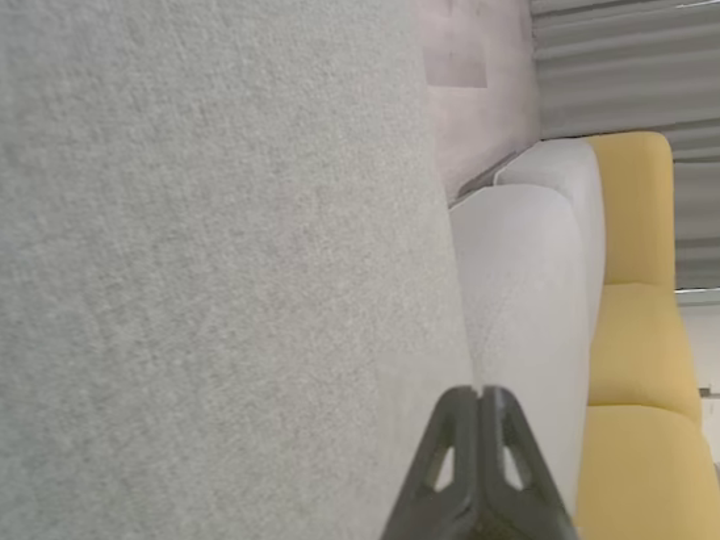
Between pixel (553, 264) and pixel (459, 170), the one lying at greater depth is pixel (459, 170).
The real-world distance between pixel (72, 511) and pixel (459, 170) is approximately 70 inches.
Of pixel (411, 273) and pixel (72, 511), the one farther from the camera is pixel (411, 273).
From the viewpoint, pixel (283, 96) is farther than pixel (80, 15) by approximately 3 inches.
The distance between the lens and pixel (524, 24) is 125 inches.
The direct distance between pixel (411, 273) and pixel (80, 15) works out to 7 inches.
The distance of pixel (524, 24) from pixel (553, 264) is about 96 inches.
